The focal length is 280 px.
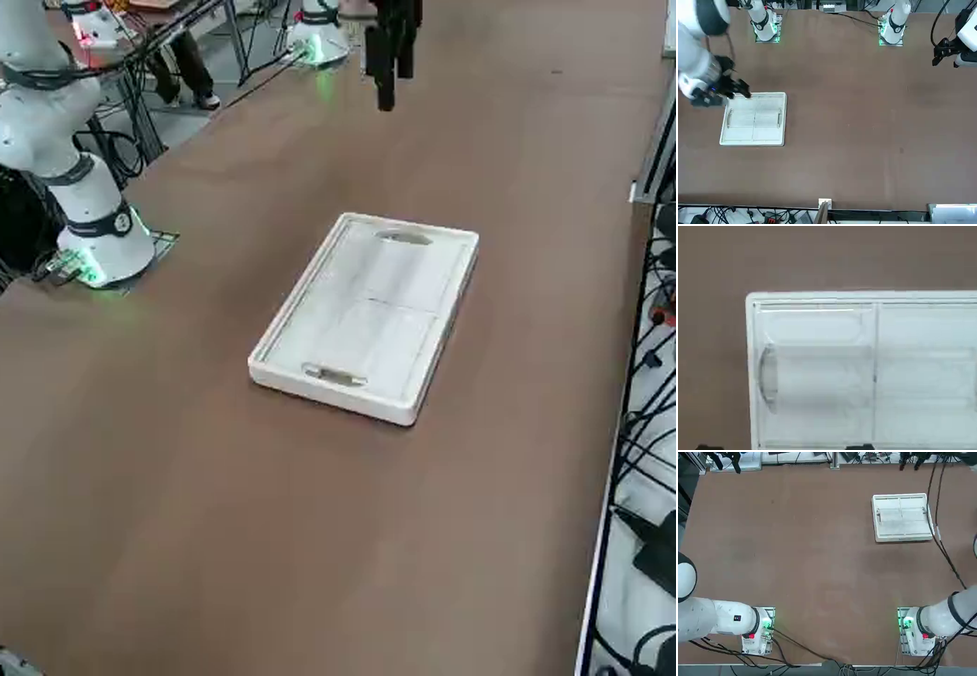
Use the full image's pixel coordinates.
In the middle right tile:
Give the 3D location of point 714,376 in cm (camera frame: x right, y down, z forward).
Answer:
(-19.7, 6.6, 46.8)

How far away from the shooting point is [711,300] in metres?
0.460

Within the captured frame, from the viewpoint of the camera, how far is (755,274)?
1.506 feet

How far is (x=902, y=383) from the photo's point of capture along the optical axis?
0.463m

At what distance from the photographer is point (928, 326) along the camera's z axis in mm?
457

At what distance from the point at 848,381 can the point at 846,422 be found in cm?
7.0

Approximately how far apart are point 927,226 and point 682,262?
0.396 metres

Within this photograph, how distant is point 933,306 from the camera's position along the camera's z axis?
455 millimetres

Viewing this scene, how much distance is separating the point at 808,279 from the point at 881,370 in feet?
0.620

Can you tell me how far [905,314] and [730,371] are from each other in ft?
1.001

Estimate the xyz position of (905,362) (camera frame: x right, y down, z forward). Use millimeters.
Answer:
(126, 41, 460)

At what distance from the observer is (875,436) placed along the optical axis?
1.536 feet

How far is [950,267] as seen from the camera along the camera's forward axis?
1.519ft

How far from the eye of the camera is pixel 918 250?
461 mm
